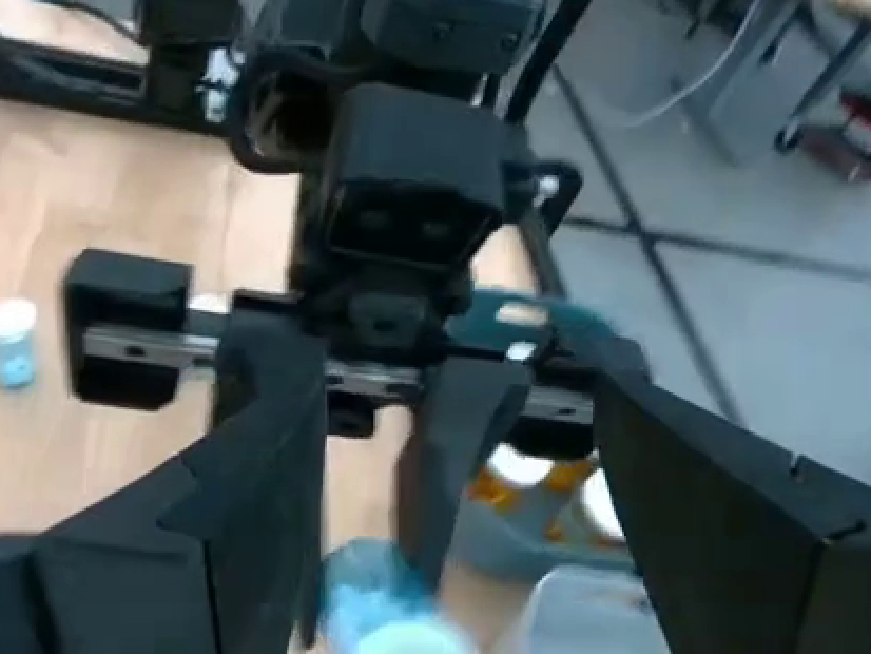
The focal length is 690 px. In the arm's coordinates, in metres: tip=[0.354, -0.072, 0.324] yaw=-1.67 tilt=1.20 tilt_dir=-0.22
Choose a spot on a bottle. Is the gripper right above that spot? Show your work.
Bottle: pixel (397, 619)
Where the gripper would land: (350, 578)
Offset right in the image ≈ 0.006 m
Offset up in the image ≈ -0.014 m
Image right, in the arm's axes = (cos(yaw), sin(yaw)) = (cos(-1.67), sin(-1.67)) = (-0.099, -0.995)
Image up, in the arm's axes = (-sin(yaw), cos(yaw)) = (0.995, -0.099)
Move = offset right × image right + offset up × image up = 0.006 × (-0.099, -0.995) + (-0.014) × (0.995, -0.099) = (-0.015, -0.005) m
Goal = tip + move = (0.354, -0.072) + (-0.015, -0.005) = (0.339, -0.077) m
Length of the move = √((-0.015)² + (-0.005)²) = 0.016 m
Lined up (within 0.02 m)? 0.016 < 0.02, so yes
